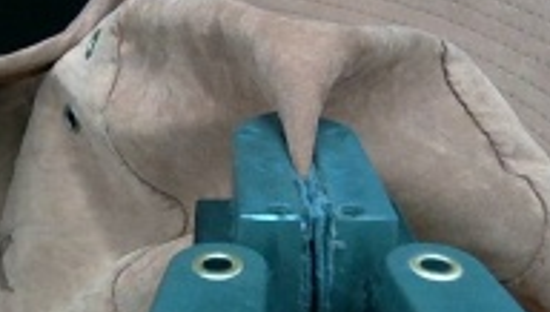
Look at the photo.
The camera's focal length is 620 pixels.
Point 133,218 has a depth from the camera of 15.5 centimetres.
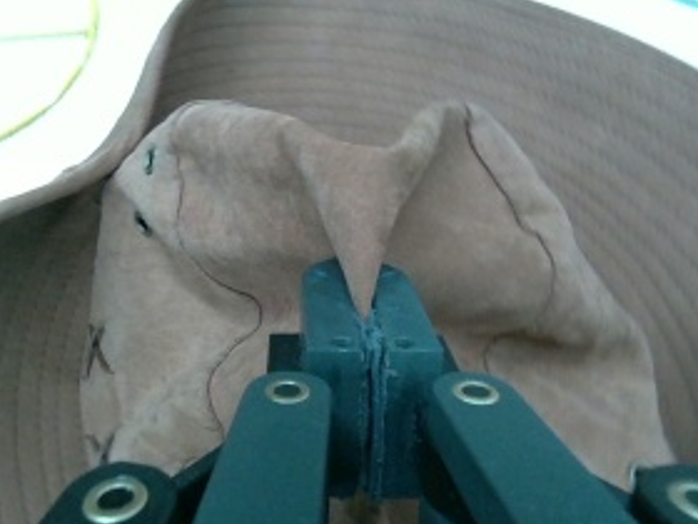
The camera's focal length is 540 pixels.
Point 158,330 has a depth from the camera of 15.1 centimetres.
